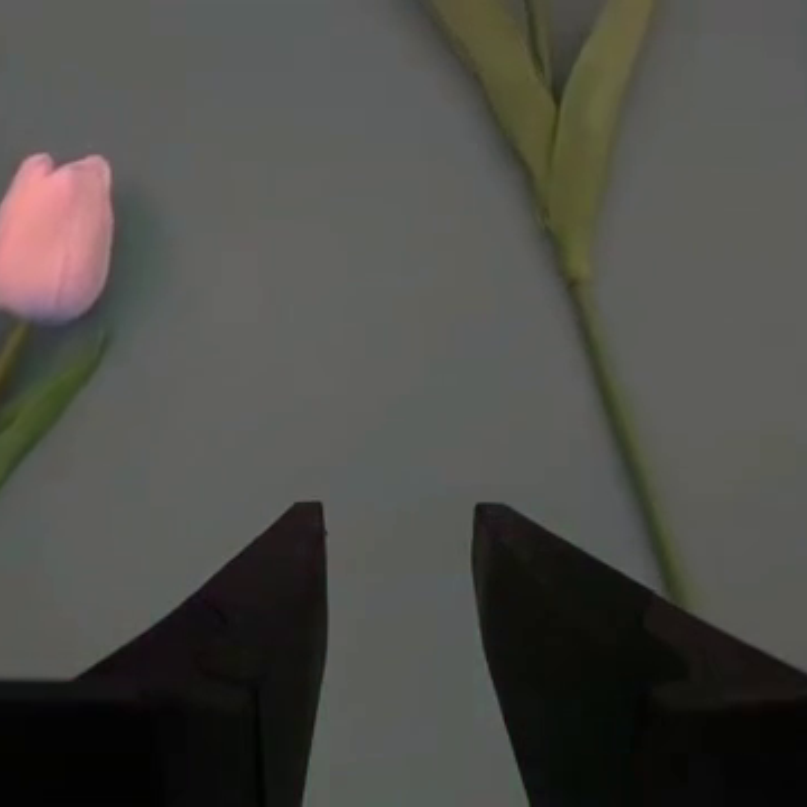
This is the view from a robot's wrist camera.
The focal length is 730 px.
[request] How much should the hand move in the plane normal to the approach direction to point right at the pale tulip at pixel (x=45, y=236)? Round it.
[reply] 9 centimetres left, 3 centimetres up
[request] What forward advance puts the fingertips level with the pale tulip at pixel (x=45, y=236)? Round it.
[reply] 10 centimetres
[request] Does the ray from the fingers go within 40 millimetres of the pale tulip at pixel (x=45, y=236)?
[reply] nope
